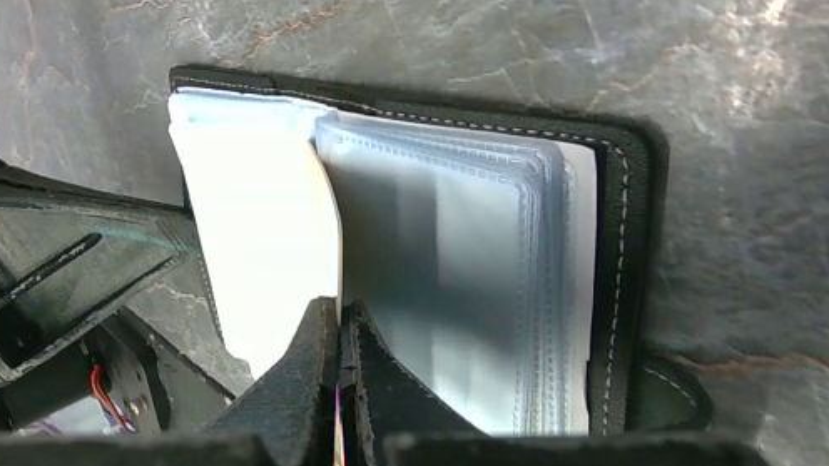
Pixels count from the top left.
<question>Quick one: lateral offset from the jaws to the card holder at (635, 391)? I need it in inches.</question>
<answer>right 2.1 in</answer>
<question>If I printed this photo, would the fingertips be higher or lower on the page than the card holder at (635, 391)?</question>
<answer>higher</answer>
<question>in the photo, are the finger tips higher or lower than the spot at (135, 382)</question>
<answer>higher</answer>
